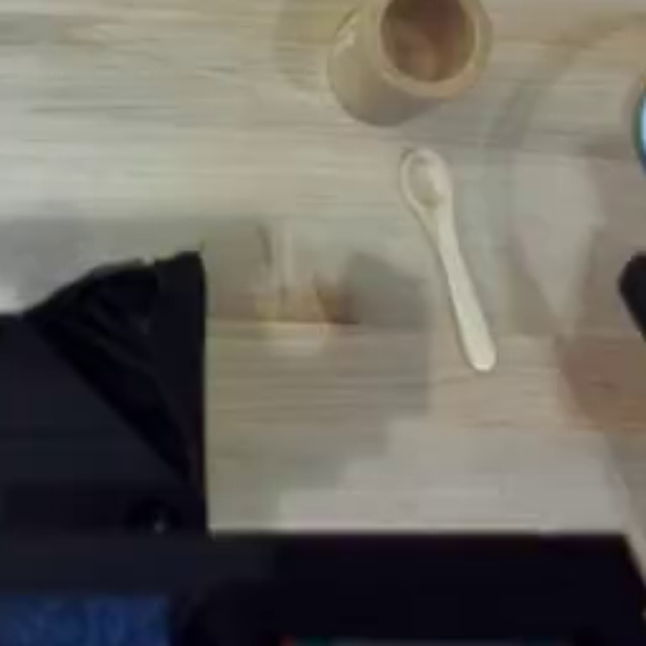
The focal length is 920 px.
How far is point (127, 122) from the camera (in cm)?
43.4
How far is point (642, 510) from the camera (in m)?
0.45
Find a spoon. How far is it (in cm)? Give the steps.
Position in the image: (426, 176)
Edges: (416, 147), (474, 368)
Size in pixels = √((474 - 416)² + (368 - 147)²) = 228 px
Physical size ≈ 11.0 cm
Depth = focal length · physical size / size in pixels = 920 · 11.0 / 228 = 44.4 cm
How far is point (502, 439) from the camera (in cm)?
44.5
